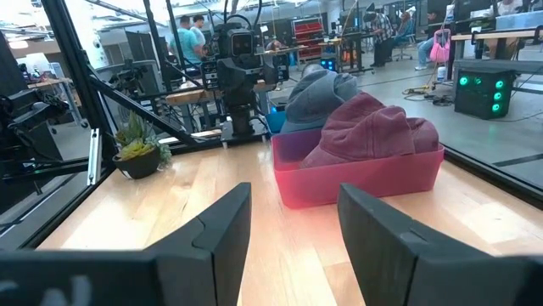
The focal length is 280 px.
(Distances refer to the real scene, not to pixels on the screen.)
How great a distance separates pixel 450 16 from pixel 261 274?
4791 millimetres

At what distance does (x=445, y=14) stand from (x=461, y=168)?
495.5cm

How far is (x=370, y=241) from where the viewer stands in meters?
0.080

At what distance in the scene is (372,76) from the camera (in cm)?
477.8

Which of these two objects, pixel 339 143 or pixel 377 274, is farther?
pixel 339 143

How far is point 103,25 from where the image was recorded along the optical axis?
2.611 meters

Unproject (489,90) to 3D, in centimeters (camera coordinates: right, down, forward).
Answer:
(236.0, -68.0, 294.8)

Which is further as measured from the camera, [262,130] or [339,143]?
[262,130]

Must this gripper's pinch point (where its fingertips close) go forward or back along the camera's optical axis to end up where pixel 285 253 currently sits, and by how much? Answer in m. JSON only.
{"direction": "forward", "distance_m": 0.232}

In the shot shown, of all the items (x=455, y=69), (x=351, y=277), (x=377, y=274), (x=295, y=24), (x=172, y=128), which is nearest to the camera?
(x=377, y=274)

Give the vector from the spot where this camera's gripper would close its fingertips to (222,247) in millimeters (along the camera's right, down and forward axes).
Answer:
(-22, 4, -43)

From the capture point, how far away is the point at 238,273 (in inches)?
3.34

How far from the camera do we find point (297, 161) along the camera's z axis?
1.958ft

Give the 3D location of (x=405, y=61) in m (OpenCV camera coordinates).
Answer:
(2.378, -1.617, 4.835)

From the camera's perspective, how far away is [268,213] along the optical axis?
42.7 cm

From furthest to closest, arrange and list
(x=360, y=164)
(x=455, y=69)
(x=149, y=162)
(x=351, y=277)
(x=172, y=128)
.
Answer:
(x=455, y=69)
(x=172, y=128)
(x=149, y=162)
(x=360, y=164)
(x=351, y=277)

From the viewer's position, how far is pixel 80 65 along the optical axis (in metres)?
0.703

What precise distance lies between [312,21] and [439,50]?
195.5 centimetres

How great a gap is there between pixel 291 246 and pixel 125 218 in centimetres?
30.8

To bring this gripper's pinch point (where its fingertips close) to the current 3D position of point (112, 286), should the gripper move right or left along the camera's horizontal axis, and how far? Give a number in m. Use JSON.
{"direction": "left", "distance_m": 0.031}

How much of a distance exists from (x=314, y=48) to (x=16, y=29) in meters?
3.891

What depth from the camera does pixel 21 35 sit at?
3387 mm

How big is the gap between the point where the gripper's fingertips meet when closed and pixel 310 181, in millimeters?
301

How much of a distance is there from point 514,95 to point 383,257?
4.353 meters

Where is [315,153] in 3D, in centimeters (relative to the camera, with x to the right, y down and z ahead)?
(7.5, -0.1, 46.7)

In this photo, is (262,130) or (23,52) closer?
(262,130)

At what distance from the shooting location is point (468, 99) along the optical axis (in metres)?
3.185
